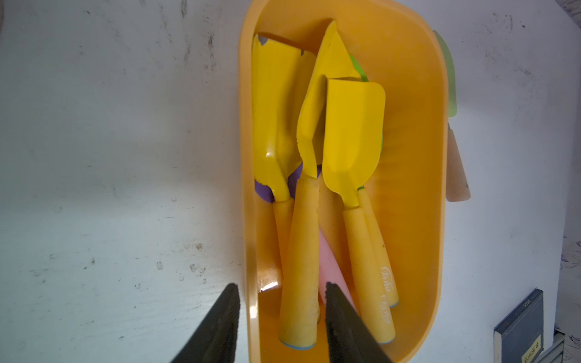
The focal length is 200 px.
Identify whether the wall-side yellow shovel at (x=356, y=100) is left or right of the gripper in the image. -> right
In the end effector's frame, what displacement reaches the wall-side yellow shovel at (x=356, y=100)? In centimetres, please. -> right 5.2 cm, then up 6.9 cm, then forward 9.8 cm
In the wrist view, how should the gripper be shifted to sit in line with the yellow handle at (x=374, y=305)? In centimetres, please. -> right 7.2 cm, then down 7.4 cm
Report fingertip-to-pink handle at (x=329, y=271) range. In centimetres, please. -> 8.2 cm
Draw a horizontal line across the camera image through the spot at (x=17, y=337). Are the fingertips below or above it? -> above
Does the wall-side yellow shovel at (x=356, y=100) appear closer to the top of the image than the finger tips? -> yes
